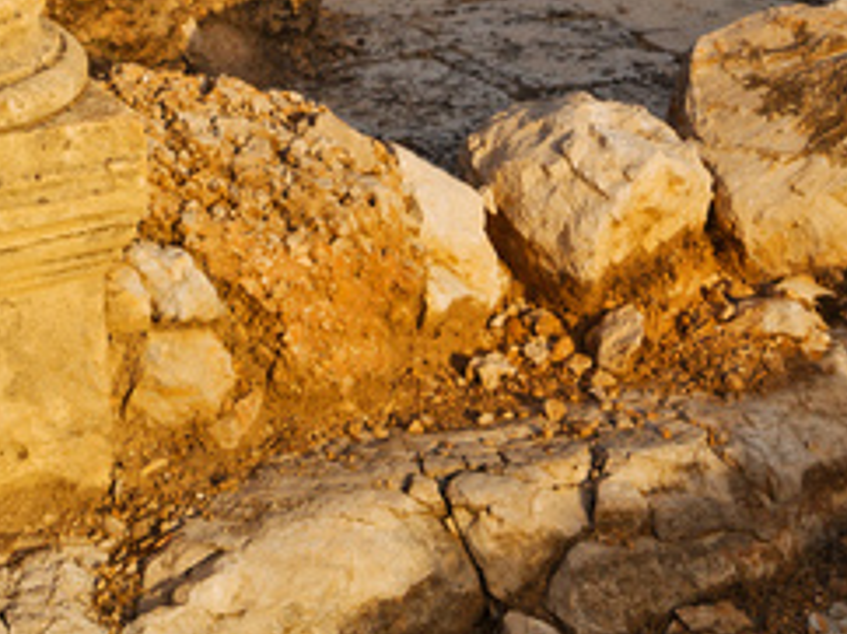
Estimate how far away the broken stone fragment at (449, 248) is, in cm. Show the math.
Edges: (396, 144), (431, 329)
Real span ~ 29.9 cm
Span in pixels = sqrt((431 - 396)**2 + (329 - 144)**2) = 188 px
Focal length ~ 2220 px
Distance from the camera = focal length * real span / span in pixels = 2220 * 29.9 / 188 = 353.1 cm
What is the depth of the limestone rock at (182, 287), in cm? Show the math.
Edges: (152, 242), (193, 324)
Real span ~ 13.7 cm
Span in pixels = sqrt((193 - 152)**2 + (324 - 242)**2) = 92 px
Distance from the camera = focal length * real span / span in pixels = 2220 * 13.7 / 92 = 330.6 cm
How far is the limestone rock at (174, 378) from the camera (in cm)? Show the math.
Edges: (132, 378), (236, 378)
Real span ~ 15.3 cm
Span in pixels = 236 - 132 = 104 px
Distance from the camera = focal length * real span / span in pixels = 2220 * 15.3 / 104 = 326.6 cm
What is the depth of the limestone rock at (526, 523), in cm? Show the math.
Edges: (512, 461), (511, 604)
Real span ~ 19.6 cm
Span in pixels = sqrt((512 - 511)**2 + (604 - 461)**2) = 143 px
Distance from the camera = focal length * real span / span in pixels = 2220 * 19.6 / 143 = 304.3 cm
